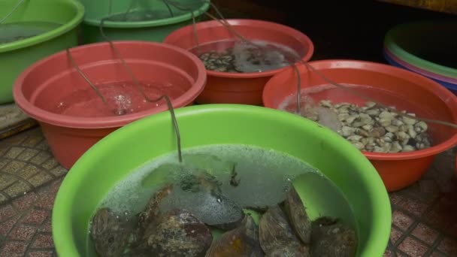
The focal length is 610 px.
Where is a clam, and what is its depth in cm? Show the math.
Position in the image: (298, 216)
Edges: (289, 189), (307, 243)
Span in pixels = √((307 - 289)² + (243 - 189)²) = 57 px
Actual span ≈ 11.0 cm
Depth = focal length · actual span / span in pixels = 610 · 11.0 / 57 = 117.7 cm
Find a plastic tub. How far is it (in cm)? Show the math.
Position in the image: (99, 70)
Edges: (25, 112), (197, 58)
Span in pixels = √((197 - 25)² + (112 - 58)²) = 180 px
Actual span ≈ 46.9 cm
Depth = focal length · actual span / span in pixels = 610 · 46.9 / 180 = 158.9 cm
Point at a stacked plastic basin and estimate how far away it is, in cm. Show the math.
Position in the image: (425, 49)
Edges: (387, 33), (456, 64)
Span in pixels = √((456 - 387)² + (64 - 33)²) = 76 px
Actual span ≈ 23.2 cm
Depth = focal length · actual span / span in pixels = 610 · 23.2 / 76 = 186.2 cm
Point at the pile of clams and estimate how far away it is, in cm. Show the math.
Position in the image: (373, 127)
Edges: (305, 110), (430, 140)
Span in pixels = √((430 - 305)² + (140 - 110)²) = 129 px
Actual span ≈ 33.3 cm
Depth = focal length · actual span / span in pixels = 610 · 33.3 / 129 = 157.5 cm
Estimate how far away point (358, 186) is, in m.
1.13
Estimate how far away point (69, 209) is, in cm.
107.4
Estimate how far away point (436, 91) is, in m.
1.57
